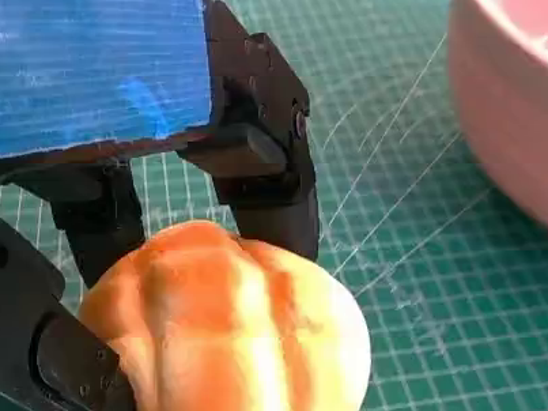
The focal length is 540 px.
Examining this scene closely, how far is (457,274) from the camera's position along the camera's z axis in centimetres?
23.2

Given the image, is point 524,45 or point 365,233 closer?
point 524,45

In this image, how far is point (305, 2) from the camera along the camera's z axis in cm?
36.5

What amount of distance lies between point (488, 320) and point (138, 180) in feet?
0.531

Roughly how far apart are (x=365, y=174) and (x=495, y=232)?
63mm

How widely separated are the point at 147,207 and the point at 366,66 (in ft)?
0.532

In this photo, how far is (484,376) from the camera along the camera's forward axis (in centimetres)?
20.3

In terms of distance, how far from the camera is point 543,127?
0.579 feet

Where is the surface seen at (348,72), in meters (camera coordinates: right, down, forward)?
(0.043, -0.077, 0.317)

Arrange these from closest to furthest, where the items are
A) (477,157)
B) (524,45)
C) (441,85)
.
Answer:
(524,45) → (477,157) → (441,85)

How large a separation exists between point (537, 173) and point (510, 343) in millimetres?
67

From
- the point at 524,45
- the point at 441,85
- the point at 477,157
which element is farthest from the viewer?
the point at 441,85

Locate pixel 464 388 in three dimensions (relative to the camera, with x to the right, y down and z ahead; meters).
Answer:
(0.068, 0.066, 0.199)

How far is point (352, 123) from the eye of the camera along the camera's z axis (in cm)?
28.9

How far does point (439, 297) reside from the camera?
22.3 centimetres

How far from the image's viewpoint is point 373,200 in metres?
0.254

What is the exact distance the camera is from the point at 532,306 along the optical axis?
0.225 m

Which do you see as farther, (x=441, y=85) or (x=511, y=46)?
(x=441, y=85)

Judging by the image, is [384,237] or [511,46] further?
[384,237]

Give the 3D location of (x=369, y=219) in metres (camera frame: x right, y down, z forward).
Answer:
(0.042, 0.006, 0.247)

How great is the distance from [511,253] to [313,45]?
169 mm

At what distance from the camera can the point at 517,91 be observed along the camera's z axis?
7.00 inches

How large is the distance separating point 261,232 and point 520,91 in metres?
0.101
